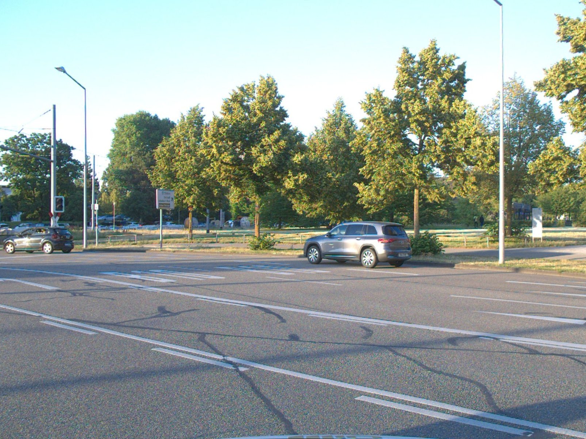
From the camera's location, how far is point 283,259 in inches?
1033

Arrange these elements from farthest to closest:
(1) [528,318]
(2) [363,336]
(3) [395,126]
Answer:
(3) [395,126]
(1) [528,318]
(2) [363,336]

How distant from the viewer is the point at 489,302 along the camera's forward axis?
39.0ft

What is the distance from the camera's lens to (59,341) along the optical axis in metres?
7.50

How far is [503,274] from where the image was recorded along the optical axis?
1884cm

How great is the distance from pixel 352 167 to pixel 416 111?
16573 mm

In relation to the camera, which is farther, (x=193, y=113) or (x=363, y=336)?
(x=193, y=113)

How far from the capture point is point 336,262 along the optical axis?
24522 mm

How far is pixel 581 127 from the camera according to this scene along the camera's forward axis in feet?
68.0

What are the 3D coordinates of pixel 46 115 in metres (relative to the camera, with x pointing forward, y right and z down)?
(37.70, -15.59, -6.32)

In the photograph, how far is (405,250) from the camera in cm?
2120

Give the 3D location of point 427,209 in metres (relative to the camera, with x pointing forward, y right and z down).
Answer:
(62.69, 14.32, -1.04)

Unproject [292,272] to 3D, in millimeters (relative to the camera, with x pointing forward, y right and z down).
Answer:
(19112, -1, 1627)

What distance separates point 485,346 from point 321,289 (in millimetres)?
6614

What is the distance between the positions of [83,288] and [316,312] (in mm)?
6374

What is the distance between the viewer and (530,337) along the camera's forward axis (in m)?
8.22

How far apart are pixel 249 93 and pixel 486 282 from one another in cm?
2141

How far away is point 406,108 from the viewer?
25.6 m

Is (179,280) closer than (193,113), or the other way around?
(179,280)

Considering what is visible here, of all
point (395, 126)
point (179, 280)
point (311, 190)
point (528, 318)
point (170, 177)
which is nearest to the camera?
point (528, 318)

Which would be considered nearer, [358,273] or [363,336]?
[363,336]

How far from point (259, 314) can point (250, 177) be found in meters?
23.8

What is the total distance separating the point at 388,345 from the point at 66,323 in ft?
15.9
